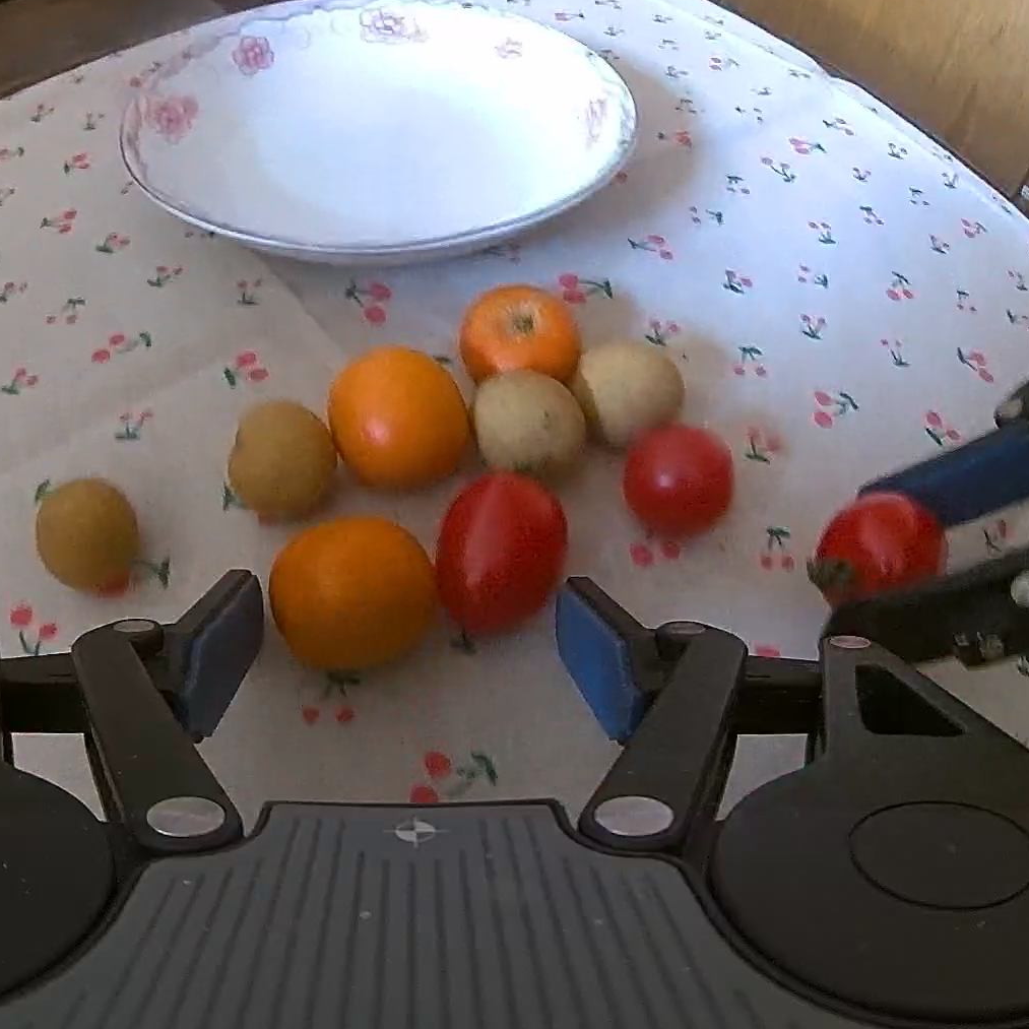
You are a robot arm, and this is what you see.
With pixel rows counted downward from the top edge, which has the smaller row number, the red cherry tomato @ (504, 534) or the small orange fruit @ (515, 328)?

the small orange fruit

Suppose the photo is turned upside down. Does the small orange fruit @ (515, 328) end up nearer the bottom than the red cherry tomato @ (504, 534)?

yes

